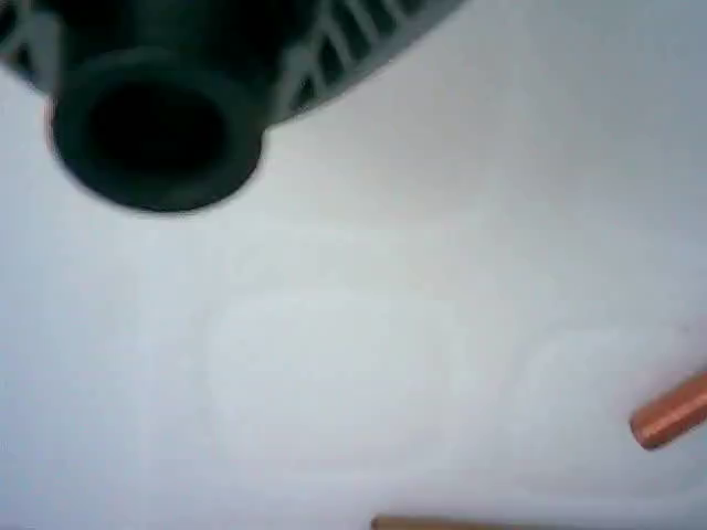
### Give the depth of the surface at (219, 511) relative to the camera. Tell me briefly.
Looks like 16.9 centimeters.

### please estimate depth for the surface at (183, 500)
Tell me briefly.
About 16.9 centimeters from the camera.

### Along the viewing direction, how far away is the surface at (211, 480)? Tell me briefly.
Looks like 17.0 centimeters.

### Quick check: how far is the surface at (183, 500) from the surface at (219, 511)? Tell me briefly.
Somewhere around 1.2 centimeters.

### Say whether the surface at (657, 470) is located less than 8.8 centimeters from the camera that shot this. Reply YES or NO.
NO

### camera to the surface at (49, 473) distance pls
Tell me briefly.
Its depth is about 16.8 centimeters.

